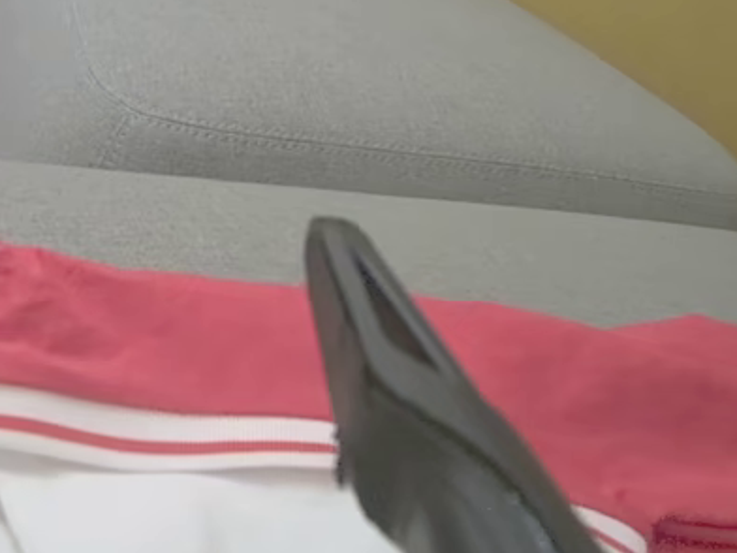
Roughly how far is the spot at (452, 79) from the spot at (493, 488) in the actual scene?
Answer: 0.650 m
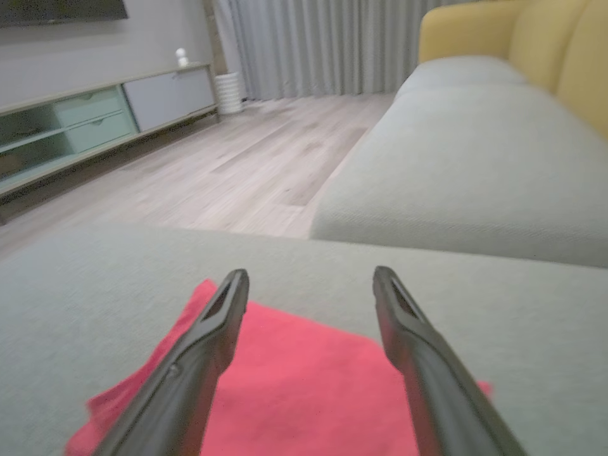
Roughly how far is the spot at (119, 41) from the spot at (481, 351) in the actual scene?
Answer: 3.069 m
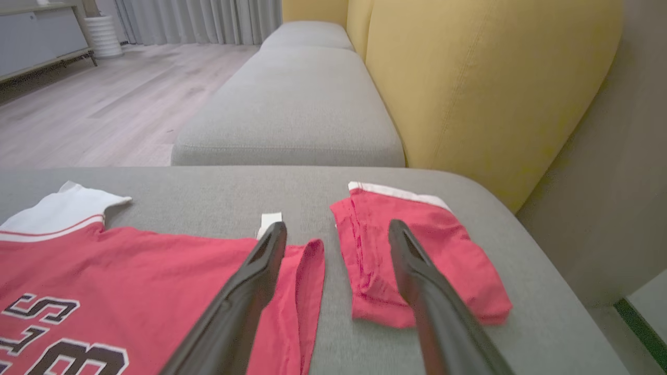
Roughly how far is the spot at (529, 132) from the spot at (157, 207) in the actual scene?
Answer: 0.665 m
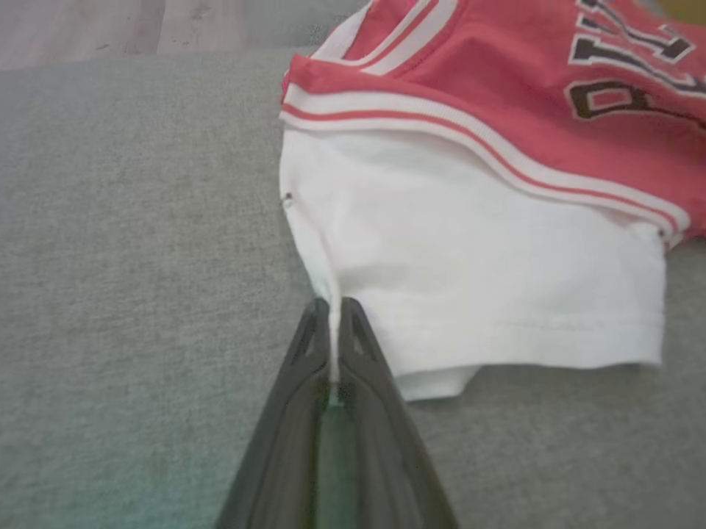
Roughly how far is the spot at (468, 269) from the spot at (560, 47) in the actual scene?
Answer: 0.122 m
